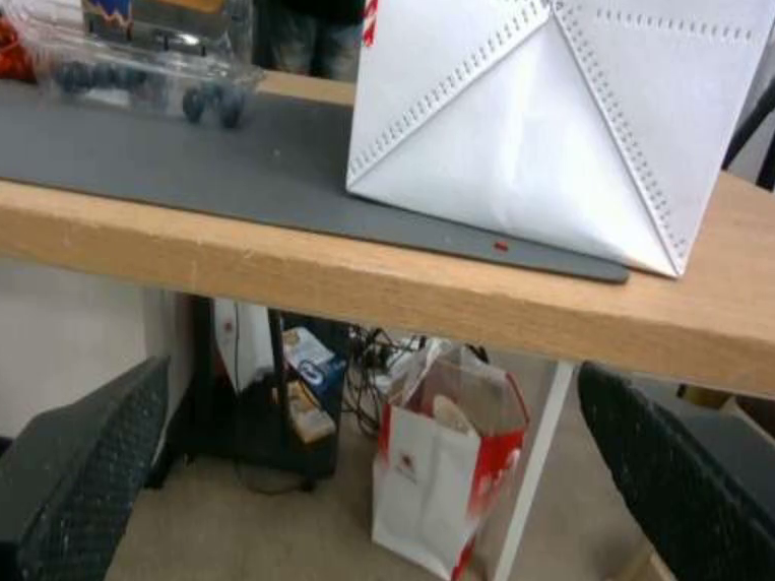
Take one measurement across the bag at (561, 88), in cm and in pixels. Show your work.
True span ≈ 19.7 cm
Endpoints: (364, 39), (731, 132)
Apparent span = √((731 - 364)² + (132 - 39)²) = 379 px
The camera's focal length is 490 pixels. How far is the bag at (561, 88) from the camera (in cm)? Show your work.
Depth = focal length × true span / apparent span = 490 × 19.7 / 379 = 25.5 cm
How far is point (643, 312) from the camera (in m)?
0.25
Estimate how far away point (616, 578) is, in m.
1.18
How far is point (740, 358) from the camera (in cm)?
24.8
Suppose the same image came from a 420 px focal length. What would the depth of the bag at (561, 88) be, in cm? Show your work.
Depth = focal length × true span / apparent span = 420 × 19.7 / 379 = 21.8 cm
